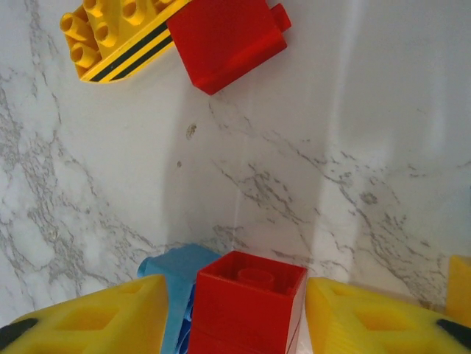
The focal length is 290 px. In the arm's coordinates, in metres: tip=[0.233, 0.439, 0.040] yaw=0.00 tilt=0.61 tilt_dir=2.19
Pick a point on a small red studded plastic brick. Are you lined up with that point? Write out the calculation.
Small red studded plastic brick: at (251, 310)
Going straight down, the gripper lands at: (237, 291)
Error right in the image ≈ 0.007 m
Error up in the image ≈ -0.004 m
Image right, in the arm's axes = (cos(yaw), sin(yaw)) = (cos(0.00), sin(0.00)) = (1.000, 0.000)
Image up, in the arm's axes = (-sin(yaw), cos(yaw)) = (0.000, 1.000)
Move = error right × image right + error up × image up = 0.007 × (1.000, 0.000) + (-0.004) × (0.000, 1.000) = (0.007, -0.004) m
Target = tip + move = (0.233, 0.439) + (0.007, -0.004) = (0.240, 0.435) m
Length of the move = √(0.007² + (-0.004)²) = 0.008 m
Lined up (within 0.02 m)? 0.008 < 0.02, so yes
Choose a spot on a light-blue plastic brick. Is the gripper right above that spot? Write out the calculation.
Light-blue plastic brick: at (174, 270)
Going straight down, the gripper lands at: (237, 291)
Error right in the image ≈ -0.022 m
Error up in the image ≈ 0.005 m
Image right, in the arm's axes = (cos(yaw), sin(yaw)) = (cos(0.00), sin(0.00)) = (1.000, 0.000)
Image up, in the arm's axes = (-sin(yaw), cos(yaw)) = (0.000, 1.000)
Move = error right × image right + error up × image up = -0.022 × (1.000, 0.000) + 0.005 × (0.000, 1.000) = (-0.022, 0.005) m
Target = tip + move = (0.233, 0.439) + (-0.022, 0.005) = (0.211, 0.444) m
Length of the move = √((-0.022)² + 0.005²) = 0.023 m
Lined up (within 0.02 m)? 0.023 ≥ 0.02, so no
